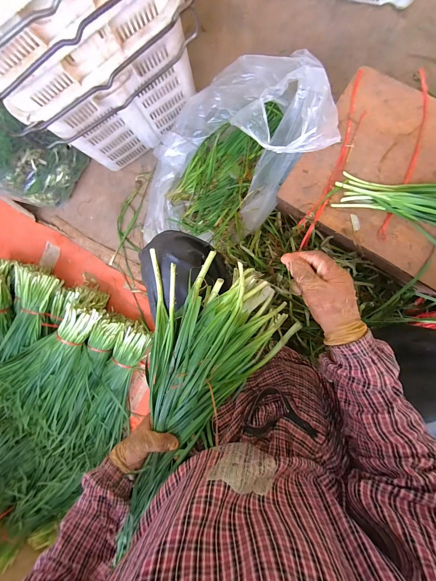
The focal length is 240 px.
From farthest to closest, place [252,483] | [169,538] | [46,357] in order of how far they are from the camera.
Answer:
[46,357]
[252,483]
[169,538]

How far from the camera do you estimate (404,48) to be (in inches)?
28.34

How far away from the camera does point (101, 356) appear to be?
83.2cm

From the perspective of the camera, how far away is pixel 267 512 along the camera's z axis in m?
0.255

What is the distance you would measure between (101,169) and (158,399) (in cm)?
86.2

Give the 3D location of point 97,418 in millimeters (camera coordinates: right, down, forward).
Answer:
(-429, 455, 837)

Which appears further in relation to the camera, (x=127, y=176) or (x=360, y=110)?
(x=127, y=176)

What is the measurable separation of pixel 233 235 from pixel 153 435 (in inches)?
21.11

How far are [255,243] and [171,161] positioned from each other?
1.246 ft

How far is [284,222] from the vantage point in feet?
2.177

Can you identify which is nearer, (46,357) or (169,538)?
(169,538)

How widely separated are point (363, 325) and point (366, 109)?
1.627 feet

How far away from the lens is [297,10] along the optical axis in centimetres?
76.4

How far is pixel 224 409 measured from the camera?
425 millimetres

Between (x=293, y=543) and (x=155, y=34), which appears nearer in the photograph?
(x=293, y=543)

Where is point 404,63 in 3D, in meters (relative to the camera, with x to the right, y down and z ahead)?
(0.573, -0.697, 0.726)

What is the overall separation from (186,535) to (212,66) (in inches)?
44.56

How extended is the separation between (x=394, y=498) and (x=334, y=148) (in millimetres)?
614

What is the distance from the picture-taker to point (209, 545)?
221 mm

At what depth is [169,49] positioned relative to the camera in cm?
56.1

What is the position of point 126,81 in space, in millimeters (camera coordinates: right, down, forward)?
(-221, -504, 569)

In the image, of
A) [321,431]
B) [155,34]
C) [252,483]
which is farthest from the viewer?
[155,34]

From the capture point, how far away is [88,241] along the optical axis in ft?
2.929
